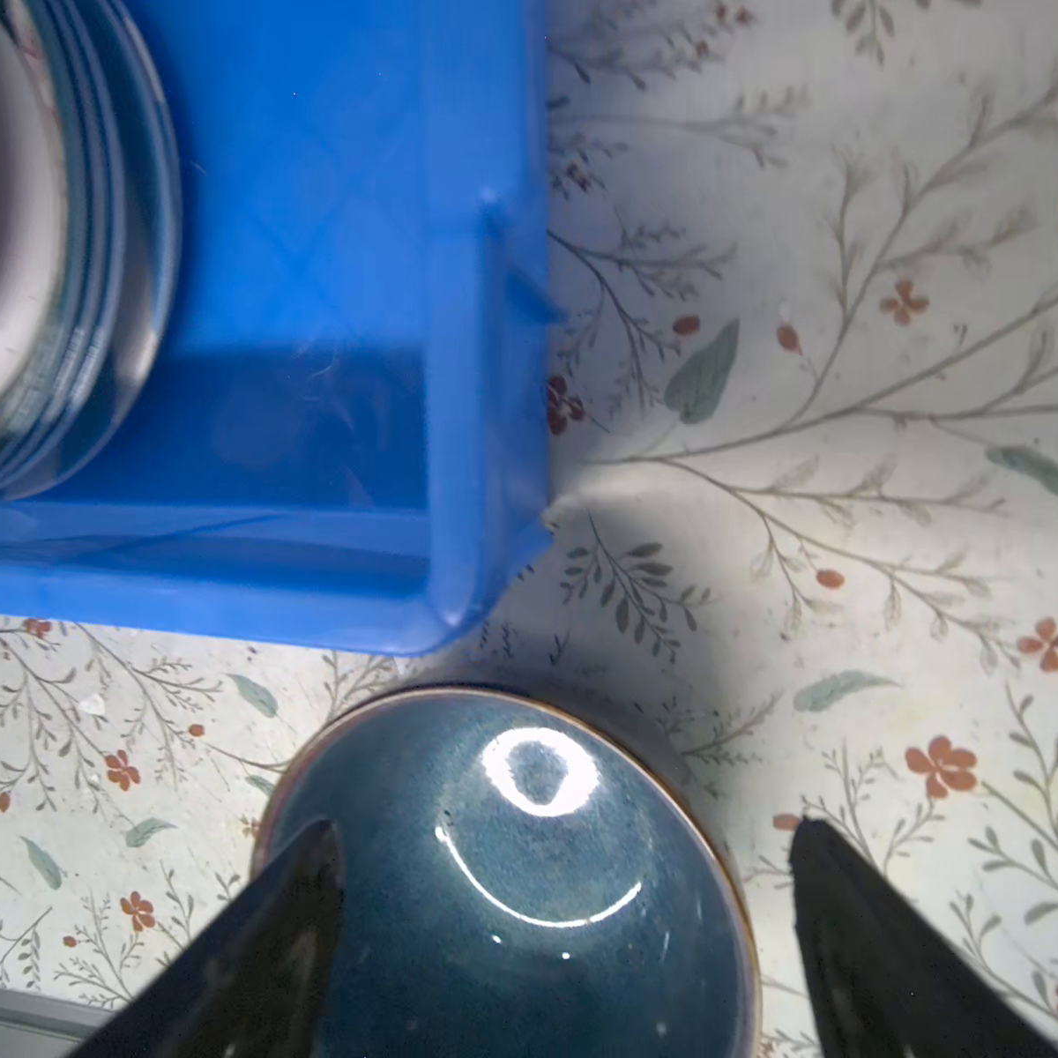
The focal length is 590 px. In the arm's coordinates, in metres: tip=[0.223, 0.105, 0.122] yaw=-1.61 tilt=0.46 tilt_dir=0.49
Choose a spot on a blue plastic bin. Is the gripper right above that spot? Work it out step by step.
Blue plastic bin: pixel (316, 487)
Going straight down, the gripper lands at: (644, 647)
Offset right in the image ≈ -0.120 m
Offset up in the image ≈ 0.051 m
Image right, in the arm's axes = (cos(yaw), sin(yaw)) = (cos(-1.61), sin(-1.61)) = (-0.039, -0.999)
Image up, in the arm's axes = (-sin(yaw), cos(yaw)) = (0.999, -0.039)
Move = offset right × image right + offset up × image up = -0.120 × (-0.039, -0.999) + 0.051 × (0.999, -0.039) = (0.056, 0.118) m
New position = tip + move = (0.223, 0.105) + (0.056, 0.118) = (0.279, 0.223) m
Distance to move = √(0.056² + 0.118²) = 0.131 m
Lined up (within 0.02 m)? 0.131 ≥ 0.02, so no
